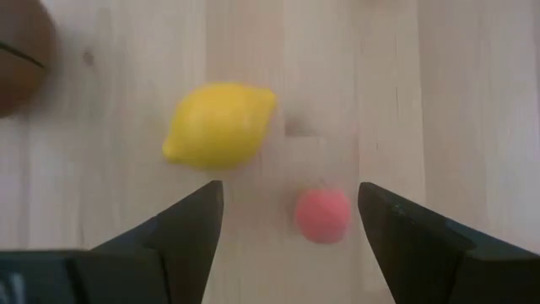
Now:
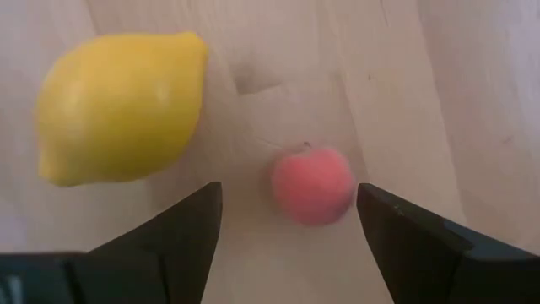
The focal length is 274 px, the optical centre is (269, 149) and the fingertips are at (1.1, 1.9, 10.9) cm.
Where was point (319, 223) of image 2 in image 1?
[324, 241]
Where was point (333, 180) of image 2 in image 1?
[340, 212]
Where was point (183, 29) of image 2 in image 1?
[263, 86]
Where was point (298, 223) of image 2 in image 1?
[308, 238]
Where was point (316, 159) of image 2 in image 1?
[330, 194]
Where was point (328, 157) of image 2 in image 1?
[336, 193]
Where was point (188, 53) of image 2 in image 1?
[264, 102]
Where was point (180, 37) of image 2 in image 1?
[262, 91]
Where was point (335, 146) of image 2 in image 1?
[343, 187]
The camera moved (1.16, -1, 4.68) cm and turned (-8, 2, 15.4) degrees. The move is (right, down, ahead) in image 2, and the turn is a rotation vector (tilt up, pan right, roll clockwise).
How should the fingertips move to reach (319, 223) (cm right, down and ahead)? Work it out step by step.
Match in image 1: (324, 241)
Lens distortion: small
With the camera's turn undone = (324, 241) rotated by (8, -2, -15.4) degrees = (329, 184)
Disparity in y = 184 - 223 = -39 px
Pixels from centre = 184 - 149 = 35 px
Depth = (focal length × move down - pixels from centre × move ahead) / disparity = (274 × (-1) - 35 × 4.68) / (-39) = (-274 - 163.8) / (-39) = -437.8 / (-39) = 11.2 cm
Right of the camera = (x - centre x) × depth / focal length = (319 - 269) × 11.2 / 274 = 2.0 cm
Down from the camera = (y - centre y) × depth / focal length = (223 - 149) × 11.2 / 274 = 3.0 cm
From the fingertips = (right, down, depth) - fingertips = (2.0, 3.0, 11.2) - (1.1, 1.9, 10.9) = (0.9, 1.1, 0.3) cm
If I closed now, would that point be between the fingertips? maybe
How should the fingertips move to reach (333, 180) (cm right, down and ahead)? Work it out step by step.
Match in image 1: (340, 212)
Lens distortion: small
With the camera's turn undone = (340, 212) rotated by (8, -2, -15.4) degrees = (338, 154)
Disparity in y = 154 - 180 = -26 px
Pixels from centre = 154 - 149 = 5 px
Depth = (focal length × move down - pixels from centre × move ahead) / disparity = (274 × (-1) - 5 × 4.68) / (-26) = (-274 - 23.4) / (-26) = -297.4 / (-26) = 11.4 cm
Right of the camera = (x - centre x) × depth / focal length = (333 - 269) × 11.4 / 274 = 2.7 cm
Down from the camera = (y - centre y) × depth / focal length = (180 - 149) × 11.4 / 274 = 1.3 cm
From the fingertips = (right, down, depth) - fingertips = (2.7, 1.3, 11.4) - (1.1, 1.9, 10.9) = (1.6, -0.6, 0.5) cm
If I closed now, would that point be between the fingertips? maybe
